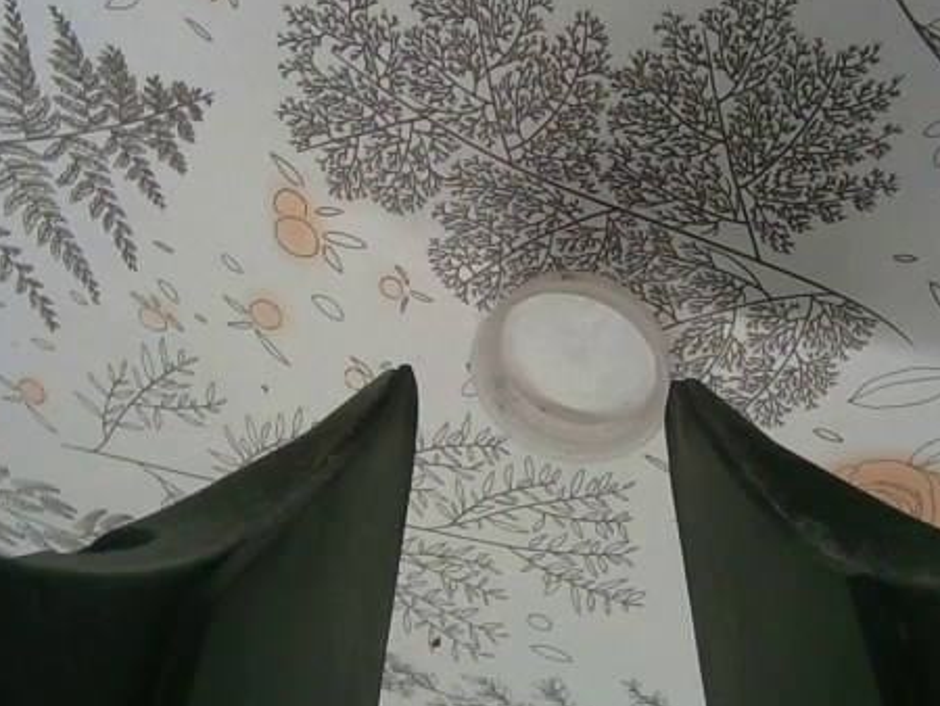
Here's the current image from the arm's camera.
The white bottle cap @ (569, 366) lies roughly 2.9 cm from the fingertips.
